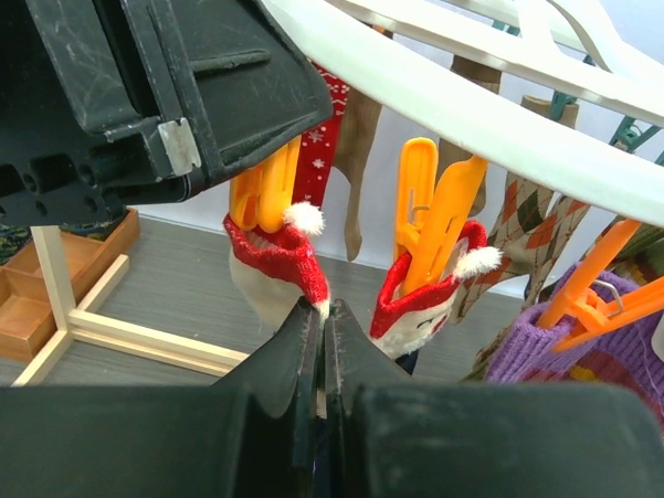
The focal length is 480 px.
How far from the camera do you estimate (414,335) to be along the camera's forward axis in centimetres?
19.2

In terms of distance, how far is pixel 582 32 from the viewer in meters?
0.309

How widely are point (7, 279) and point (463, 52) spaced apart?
0.598 metres

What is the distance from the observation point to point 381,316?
0.604ft

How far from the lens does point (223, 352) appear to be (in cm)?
55.4

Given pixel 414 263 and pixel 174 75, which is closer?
pixel 174 75

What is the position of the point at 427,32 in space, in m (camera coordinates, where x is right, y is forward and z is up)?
(0.044, 0.221, 0.100)

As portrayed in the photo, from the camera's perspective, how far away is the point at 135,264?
691 millimetres

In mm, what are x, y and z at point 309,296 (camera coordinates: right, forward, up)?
(-6, 137, -14)

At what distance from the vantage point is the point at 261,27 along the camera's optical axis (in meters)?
0.136

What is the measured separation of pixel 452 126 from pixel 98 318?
1.755 ft

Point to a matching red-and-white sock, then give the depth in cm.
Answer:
(420, 300), 17.9 cm

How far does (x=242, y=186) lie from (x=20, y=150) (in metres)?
0.076

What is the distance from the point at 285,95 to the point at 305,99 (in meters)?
0.011

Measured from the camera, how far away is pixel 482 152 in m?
0.137

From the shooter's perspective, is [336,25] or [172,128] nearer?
[172,128]

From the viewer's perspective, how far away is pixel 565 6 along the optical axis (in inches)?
11.71

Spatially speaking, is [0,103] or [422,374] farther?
[422,374]
